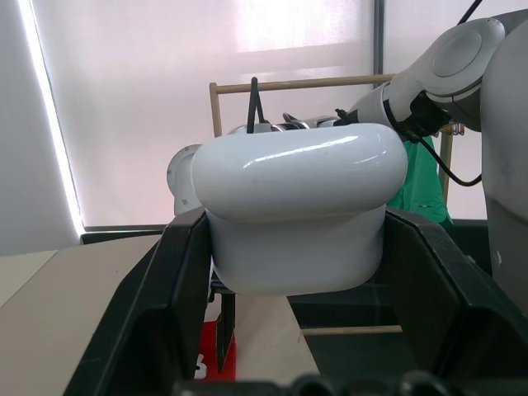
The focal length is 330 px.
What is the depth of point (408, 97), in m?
0.325
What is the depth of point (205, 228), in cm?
9.1
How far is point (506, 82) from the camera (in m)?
0.251
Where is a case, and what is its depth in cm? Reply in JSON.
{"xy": [296, 206], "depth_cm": 7.7}
